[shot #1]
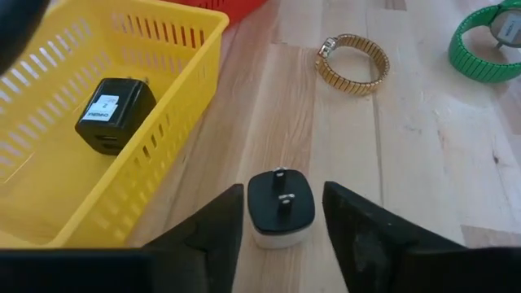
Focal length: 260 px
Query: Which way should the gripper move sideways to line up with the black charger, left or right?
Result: Left
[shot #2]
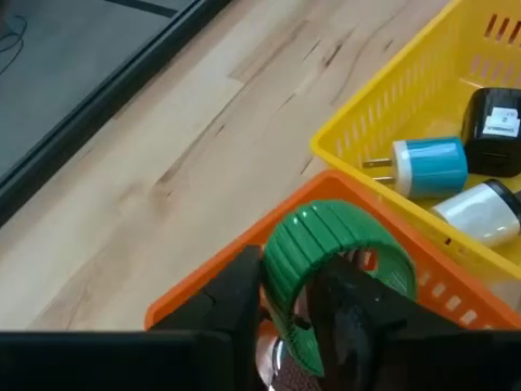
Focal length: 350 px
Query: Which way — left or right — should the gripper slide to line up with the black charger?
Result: Right
